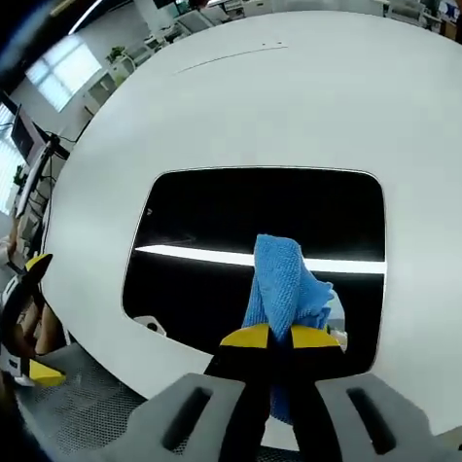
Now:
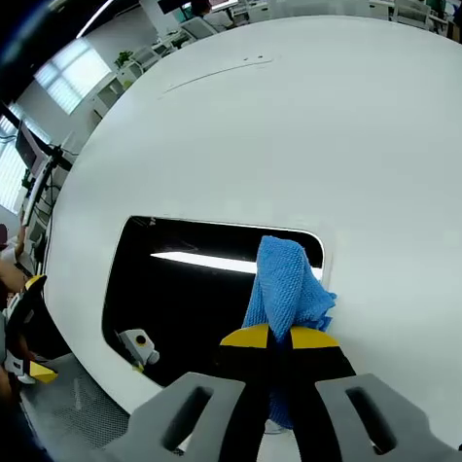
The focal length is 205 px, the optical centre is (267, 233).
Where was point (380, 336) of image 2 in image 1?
[433, 259]
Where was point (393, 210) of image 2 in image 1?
[421, 163]
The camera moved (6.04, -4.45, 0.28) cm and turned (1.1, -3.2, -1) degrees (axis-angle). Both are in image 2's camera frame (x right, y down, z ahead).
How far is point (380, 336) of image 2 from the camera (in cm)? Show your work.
Same point in image 1: (433, 259)
Lens distortion: too large to triangulate
Depth ≈ 11.1 cm
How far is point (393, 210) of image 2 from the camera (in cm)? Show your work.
Same point in image 1: (421, 163)
Lens distortion: too large to triangulate
Depth ≈ 13.9 cm
